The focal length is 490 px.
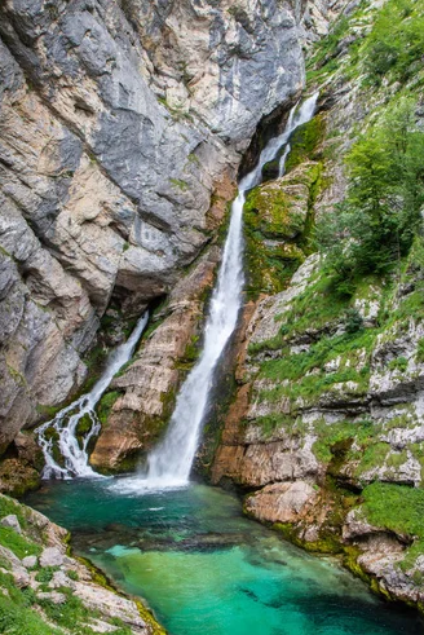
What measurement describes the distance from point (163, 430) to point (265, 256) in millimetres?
11023

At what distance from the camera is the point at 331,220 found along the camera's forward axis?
2011 cm

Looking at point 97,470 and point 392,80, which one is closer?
point 97,470

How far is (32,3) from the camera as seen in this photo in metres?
21.3

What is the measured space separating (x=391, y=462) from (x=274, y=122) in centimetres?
2996

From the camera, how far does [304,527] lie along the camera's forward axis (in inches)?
547

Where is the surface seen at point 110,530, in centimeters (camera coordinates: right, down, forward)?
(-295, 619, 1460)

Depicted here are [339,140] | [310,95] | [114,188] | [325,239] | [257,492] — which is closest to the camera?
[257,492]

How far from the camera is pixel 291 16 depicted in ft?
115

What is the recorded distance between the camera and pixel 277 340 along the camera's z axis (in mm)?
20923

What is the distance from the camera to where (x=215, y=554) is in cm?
1309

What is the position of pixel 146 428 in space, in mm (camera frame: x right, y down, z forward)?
(-2970, 5049, 22625)

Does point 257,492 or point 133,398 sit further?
point 133,398

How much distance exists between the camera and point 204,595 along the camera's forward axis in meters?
10.9

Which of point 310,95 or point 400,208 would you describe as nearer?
point 400,208

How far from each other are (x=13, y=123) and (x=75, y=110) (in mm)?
3553

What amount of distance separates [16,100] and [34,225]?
5639 millimetres

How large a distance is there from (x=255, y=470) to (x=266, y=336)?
6187mm

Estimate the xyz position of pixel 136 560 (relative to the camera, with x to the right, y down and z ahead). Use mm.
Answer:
(-1872, 6015, 12477)

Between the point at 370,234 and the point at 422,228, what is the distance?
8.42ft

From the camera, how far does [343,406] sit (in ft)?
51.5

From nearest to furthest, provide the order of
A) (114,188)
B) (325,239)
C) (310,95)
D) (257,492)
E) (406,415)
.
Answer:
1. (406,415)
2. (257,492)
3. (325,239)
4. (114,188)
5. (310,95)

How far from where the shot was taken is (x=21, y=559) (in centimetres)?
941
